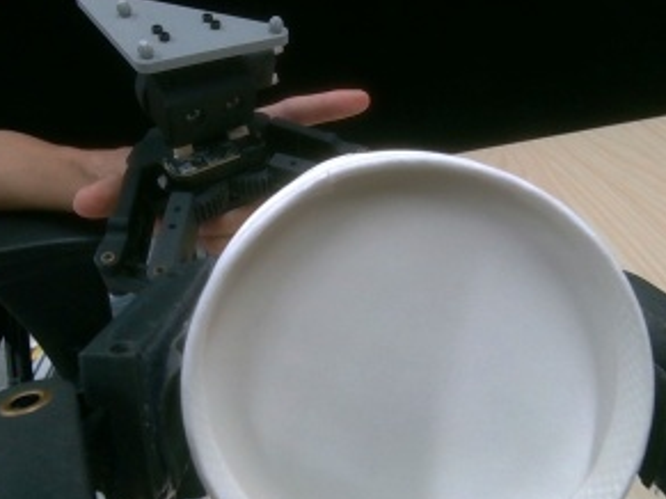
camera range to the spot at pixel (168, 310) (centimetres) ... 7.6
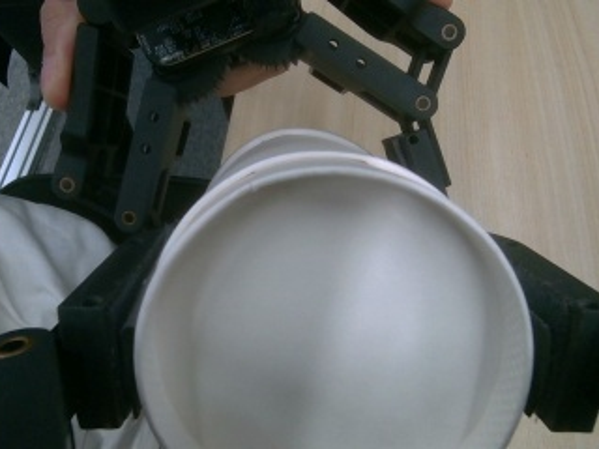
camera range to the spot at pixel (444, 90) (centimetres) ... 26.4
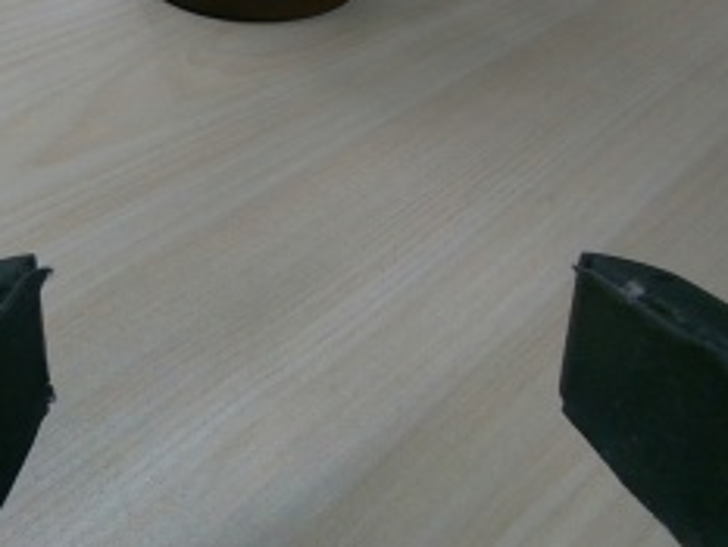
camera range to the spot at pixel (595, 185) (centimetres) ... 23.6
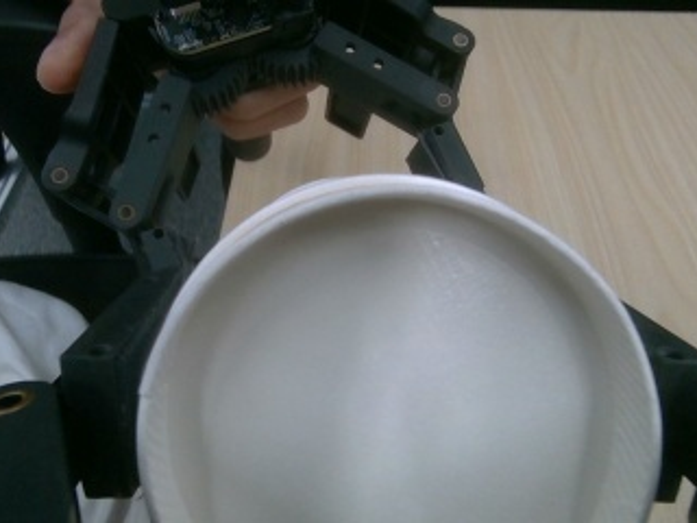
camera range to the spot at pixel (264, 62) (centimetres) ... 14.7
